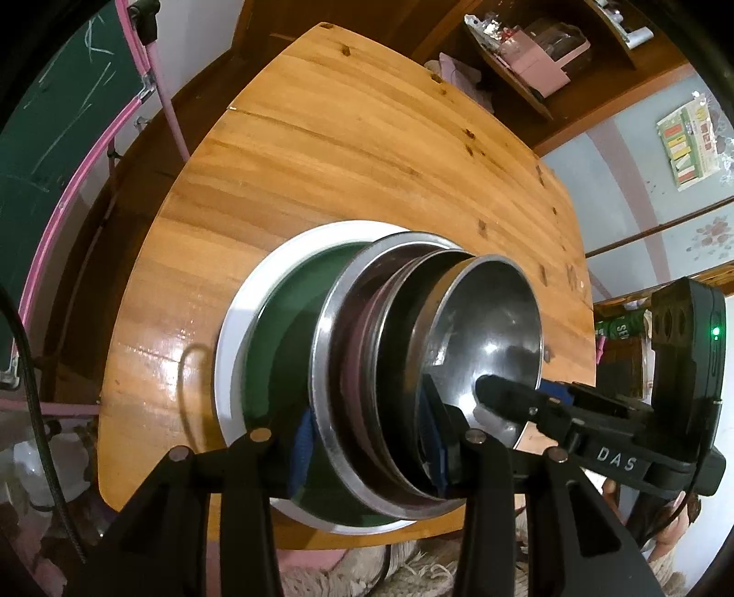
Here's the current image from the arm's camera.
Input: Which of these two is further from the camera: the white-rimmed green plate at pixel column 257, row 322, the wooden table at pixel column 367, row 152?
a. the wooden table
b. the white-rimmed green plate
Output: a.
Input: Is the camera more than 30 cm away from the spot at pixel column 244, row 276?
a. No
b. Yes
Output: a.
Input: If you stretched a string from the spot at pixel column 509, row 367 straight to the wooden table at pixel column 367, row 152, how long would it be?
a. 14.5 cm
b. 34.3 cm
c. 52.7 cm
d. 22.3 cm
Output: d.
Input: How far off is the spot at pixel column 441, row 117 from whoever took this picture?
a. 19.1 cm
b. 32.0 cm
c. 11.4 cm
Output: b.
